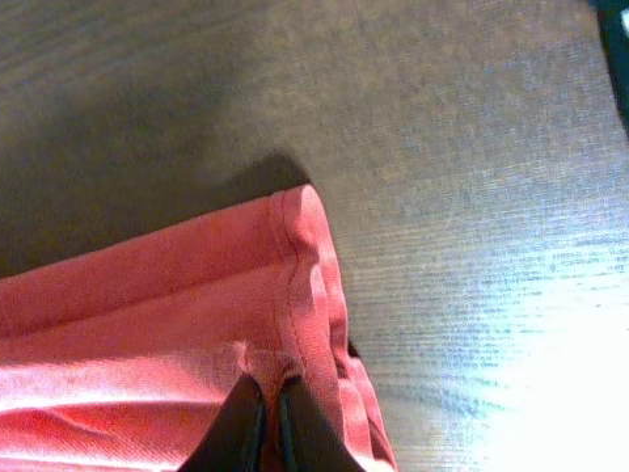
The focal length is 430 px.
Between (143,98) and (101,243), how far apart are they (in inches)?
2.82

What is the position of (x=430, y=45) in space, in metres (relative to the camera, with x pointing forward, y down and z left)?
(0.144, -0.063, -0.038)

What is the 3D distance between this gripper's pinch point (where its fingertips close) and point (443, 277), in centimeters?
9.6

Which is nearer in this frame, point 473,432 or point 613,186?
point 613,186

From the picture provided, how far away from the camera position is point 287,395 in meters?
0.078

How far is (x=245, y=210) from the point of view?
0.538 ft

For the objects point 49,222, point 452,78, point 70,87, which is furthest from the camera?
point 49,222

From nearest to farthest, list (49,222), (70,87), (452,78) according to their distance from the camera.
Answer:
(452,78)
(70,87)
(49,222)

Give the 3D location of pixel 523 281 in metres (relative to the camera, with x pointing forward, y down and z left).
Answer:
(0.163, 0.016, -0.075)

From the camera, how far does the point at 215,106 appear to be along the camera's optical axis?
164mm

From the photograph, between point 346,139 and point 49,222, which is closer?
point 346,139

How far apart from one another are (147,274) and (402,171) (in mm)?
110

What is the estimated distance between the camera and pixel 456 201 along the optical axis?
158 millimetres

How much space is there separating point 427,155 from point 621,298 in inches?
3.28

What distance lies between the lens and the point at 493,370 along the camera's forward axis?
0.175 meters

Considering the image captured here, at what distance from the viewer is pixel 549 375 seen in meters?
0.172

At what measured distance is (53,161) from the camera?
18.4 centimetres

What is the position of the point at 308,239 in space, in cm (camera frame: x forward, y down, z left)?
(15.4, 0.1, 0.3)

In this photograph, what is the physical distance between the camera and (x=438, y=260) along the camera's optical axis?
0.166m

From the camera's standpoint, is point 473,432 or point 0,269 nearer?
point 473,432

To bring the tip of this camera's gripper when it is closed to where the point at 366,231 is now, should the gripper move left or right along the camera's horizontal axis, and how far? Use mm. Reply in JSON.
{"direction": "right", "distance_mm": 30}

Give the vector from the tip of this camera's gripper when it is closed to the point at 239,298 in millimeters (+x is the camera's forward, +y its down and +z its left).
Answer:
(60, -12, 18)

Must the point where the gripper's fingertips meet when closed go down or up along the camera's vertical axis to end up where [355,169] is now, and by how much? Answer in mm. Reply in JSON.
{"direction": "up", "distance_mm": 59}

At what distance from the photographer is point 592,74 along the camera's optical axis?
14.0 cm

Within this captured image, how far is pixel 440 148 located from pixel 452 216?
2.5 cm

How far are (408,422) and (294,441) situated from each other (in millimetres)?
145

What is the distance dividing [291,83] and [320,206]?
47 millimetres
